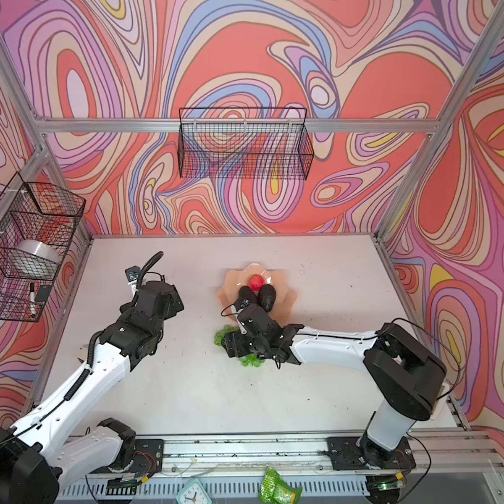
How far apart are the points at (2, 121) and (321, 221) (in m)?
1.094
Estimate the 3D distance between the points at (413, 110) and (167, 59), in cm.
72.6
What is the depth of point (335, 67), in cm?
83.8
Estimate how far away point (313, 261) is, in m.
1.159
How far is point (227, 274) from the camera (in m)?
1.058
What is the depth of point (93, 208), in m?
1.170
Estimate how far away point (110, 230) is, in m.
1.252
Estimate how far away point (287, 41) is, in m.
0.794
